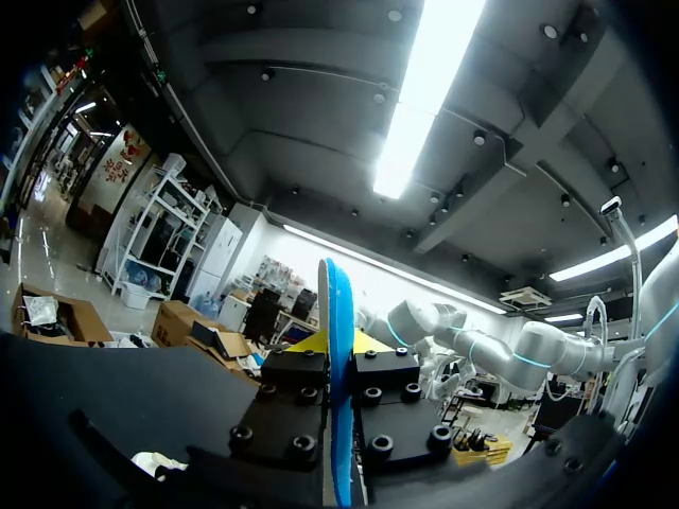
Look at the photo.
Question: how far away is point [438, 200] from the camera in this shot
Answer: Point [438, 200] sits about 11.0 ft away.

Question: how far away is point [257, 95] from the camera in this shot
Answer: Point [257, 95] sits about 8.8 ft away.

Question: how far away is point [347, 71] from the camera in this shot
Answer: Point [347, 71] sits about 6.4 ft away.

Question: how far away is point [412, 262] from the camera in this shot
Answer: Point [412, 262] sits about 15.2 ft away.

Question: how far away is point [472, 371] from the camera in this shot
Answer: Point [472, 371] sits about 4.3 ft away.

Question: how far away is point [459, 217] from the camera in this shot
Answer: Point [459, 217] sits about 9.7 ft away.

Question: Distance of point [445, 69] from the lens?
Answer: Maybe 2.9 ft.

